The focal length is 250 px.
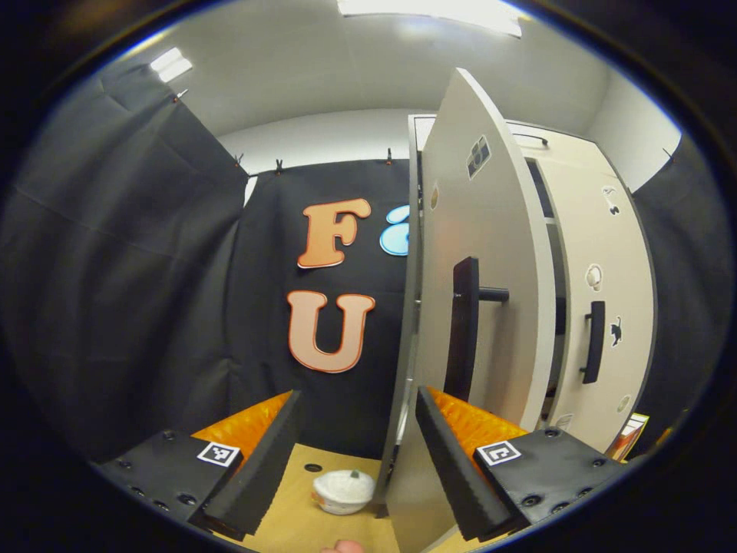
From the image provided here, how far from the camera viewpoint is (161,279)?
51.2 centimetres

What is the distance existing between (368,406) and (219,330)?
1.931 feet

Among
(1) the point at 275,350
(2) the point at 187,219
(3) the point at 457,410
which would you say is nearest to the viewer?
(3) the point at 457,410

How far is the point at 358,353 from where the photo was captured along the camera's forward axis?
75.6 centimetres

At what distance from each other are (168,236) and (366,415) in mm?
915

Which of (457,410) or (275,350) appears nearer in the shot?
(457,410)

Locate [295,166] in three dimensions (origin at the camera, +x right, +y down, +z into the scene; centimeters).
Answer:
(-35.7, -62.0, 106.5)

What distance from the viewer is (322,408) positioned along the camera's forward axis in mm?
759

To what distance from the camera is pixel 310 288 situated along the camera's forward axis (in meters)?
0.846

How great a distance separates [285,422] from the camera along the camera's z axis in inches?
3.95

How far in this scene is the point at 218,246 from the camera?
0.779 metres

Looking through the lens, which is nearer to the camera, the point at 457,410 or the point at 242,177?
the point at 457,410

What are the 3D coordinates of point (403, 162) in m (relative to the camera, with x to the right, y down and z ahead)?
(0.159, -0.578, 0.983)

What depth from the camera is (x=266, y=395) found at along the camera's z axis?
789 millimetres

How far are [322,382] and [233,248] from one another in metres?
0.660

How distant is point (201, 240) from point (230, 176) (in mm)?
402

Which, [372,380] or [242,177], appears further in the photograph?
[242,177]

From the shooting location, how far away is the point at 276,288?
870 mm

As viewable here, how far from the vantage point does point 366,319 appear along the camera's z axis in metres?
0.775

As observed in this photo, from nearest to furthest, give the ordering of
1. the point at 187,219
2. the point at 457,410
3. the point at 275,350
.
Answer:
the point at 457,410 < the point at 187,219 < the point at 275,350

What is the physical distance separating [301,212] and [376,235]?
0.347m

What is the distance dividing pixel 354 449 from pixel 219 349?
653 millimetres

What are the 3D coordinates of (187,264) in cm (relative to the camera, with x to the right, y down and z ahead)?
(-56.8, -4.6, 62.2)
